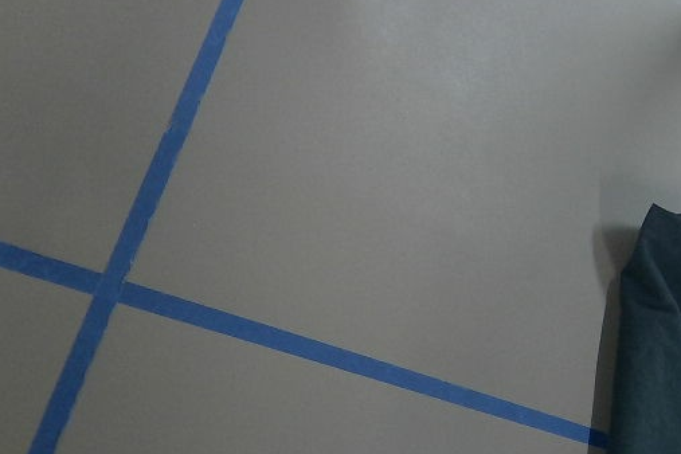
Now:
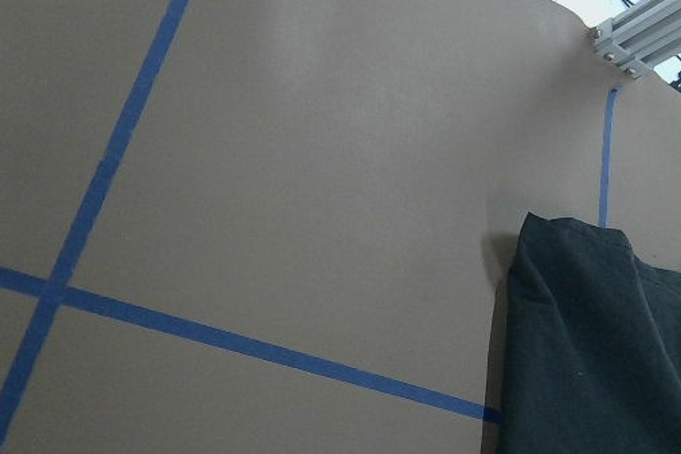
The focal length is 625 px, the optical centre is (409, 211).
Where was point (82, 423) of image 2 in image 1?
[140, 443]
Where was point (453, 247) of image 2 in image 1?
[561, 241]
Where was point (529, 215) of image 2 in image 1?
[654, 207]
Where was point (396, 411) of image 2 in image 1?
[493, 433]
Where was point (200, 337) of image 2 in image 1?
[275, 344]
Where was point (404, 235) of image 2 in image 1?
[507, 226]
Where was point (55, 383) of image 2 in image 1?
[110, 395]
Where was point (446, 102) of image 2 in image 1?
[558, 69]
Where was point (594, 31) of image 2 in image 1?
out of view
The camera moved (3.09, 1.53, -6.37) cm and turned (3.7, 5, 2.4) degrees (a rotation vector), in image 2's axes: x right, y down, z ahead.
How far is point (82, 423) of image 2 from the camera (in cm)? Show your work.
In image 1: (140, 443)
Lens distortion: small
With the camera's turn undone = (140, 443) rotated by (-3.7, -5, -2.4) degrees = (76, 515)
Parallax in y = 515 − 423 = 92 px
Pixels from centre = 515 − 211 = 304 px
Depth = (focal length × move down − pixels from centre × move ahead) ÷ parallax = (625 × 1.53 − 304 × (-6.37)) ÷ 92 = (956.25 − (-1936.48)) ÷ 92 = 2892.73 ÷ 92 = 31.4 cm
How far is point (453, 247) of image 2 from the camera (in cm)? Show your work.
In image 1: (561, 241)
Lens distortion: small
With the camera's turn undone = (561, 241) rotated by (-3.7, -5, -2.4) degrees = (507, 276)
Parallax in x = 507 − 453 = 54 px
Pixels from centre = 507 − 409 = 98 px
Depth = (focal length × move right − pixels from centre × move ahead) ÷ parallax = (625 × 3.09 − 98 × (-6.37)) ÷ 54 = (1931.25 − (-624.26)) ÷ 54 = 2555.51 ÷ 54 = 47.3 cm
